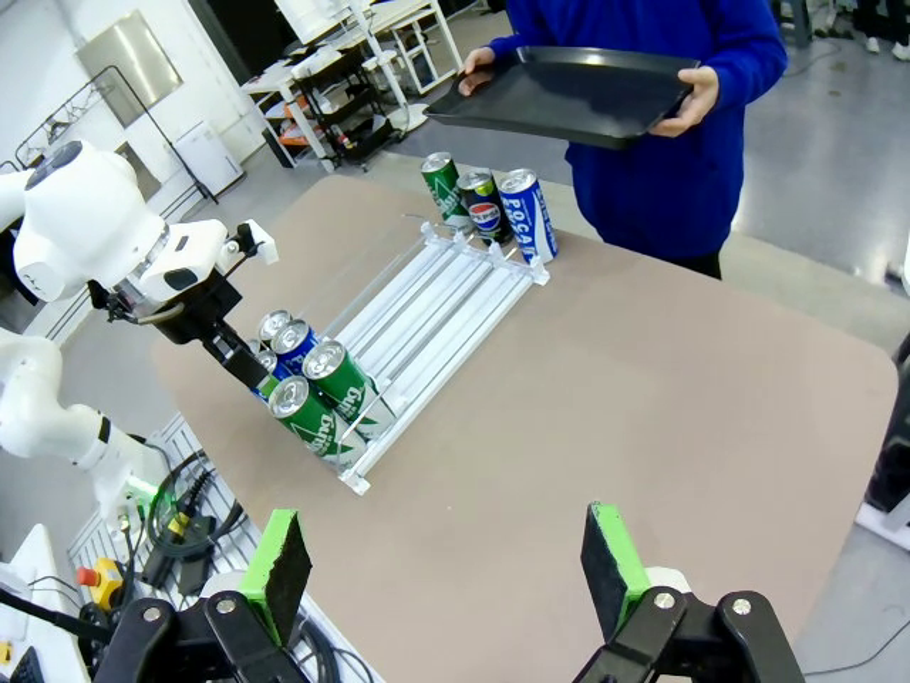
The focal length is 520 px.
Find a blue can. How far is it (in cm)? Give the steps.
Location: (295, 340)
Endpoints: (281, 362), (312, 331)
Size in pixels = √((312 - 281)² + (362 - 331)²) = 44 px
Actual size ≈ 5.1 cm
Distance = focal length · actual size / size in pixels = 520 · 5.1 / 44 = 60.3 cm
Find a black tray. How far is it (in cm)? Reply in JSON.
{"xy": [586, 96], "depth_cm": 60.5}
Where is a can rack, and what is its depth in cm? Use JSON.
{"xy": [418, 320], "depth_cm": 72.1}
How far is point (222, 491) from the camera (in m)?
0.86
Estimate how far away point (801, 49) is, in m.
2.44
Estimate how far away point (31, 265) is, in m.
0.35
